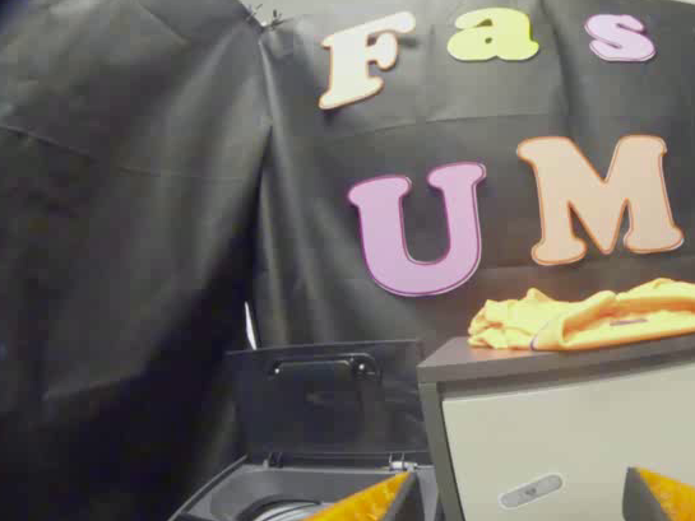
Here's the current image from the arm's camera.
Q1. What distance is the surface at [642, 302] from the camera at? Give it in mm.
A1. Maybe 315 mm.

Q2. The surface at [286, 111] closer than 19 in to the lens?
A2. no

